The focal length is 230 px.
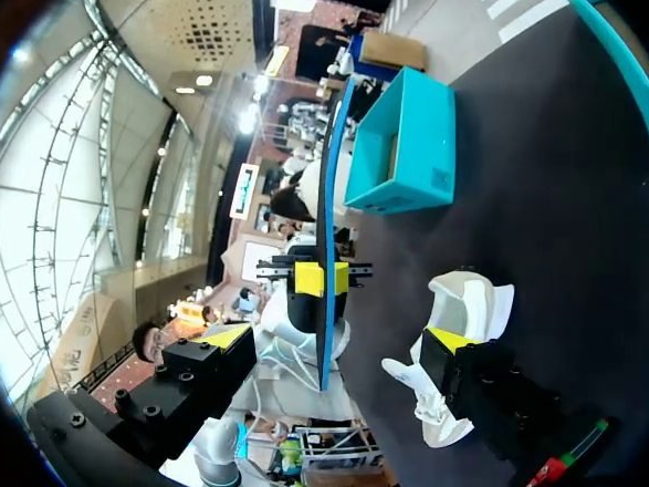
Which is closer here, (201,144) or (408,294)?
(408,294)

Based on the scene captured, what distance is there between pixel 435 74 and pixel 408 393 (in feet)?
8.81

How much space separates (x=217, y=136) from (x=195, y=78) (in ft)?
6.45

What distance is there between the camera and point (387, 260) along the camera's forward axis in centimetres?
67.3

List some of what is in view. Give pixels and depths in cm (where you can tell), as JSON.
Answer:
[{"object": "shoe", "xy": [460, 317], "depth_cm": 25.5}, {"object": "insole", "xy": [330, 217]}]

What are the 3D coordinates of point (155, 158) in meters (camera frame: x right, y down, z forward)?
(-4.402, -2.172, 4.557)

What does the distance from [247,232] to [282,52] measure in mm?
5198

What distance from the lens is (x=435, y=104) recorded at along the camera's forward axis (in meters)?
0.40

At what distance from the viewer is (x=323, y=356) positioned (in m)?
0.17

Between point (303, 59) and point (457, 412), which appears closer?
point (457, 412)

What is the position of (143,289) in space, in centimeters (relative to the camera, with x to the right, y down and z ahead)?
(-465.5, 114.1, 453.7)

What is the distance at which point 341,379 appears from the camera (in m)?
0.89

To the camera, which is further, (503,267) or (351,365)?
(351,365)

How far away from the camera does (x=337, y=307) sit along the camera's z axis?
29.4cm

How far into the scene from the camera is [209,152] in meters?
5.79

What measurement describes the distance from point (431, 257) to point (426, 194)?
0.14m

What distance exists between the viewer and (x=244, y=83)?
4.99 m

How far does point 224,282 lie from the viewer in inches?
265.26
